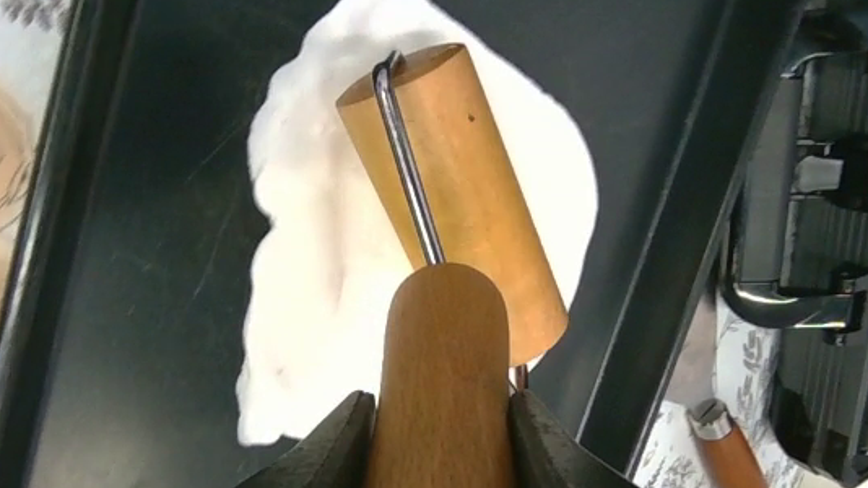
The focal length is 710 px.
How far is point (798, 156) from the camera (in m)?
0.31
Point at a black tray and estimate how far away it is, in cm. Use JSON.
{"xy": [151, 246], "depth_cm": 19.7}
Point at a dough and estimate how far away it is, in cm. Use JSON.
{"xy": [314, 246], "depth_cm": 21.6}
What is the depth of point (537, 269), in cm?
21.2
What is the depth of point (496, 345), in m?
0.14
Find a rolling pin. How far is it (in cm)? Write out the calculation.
Pixel: (460, 197)
Opposite edges: (397, 233), (518, 186)
Size in pixels = √((518 - 397)² + (233 - 186)²) = 130 px
Actual size ≈ 3.7 cm
Distance = focal length · actual size / size in pixels = 710 · 3.7 / 130 = 20.2 cm
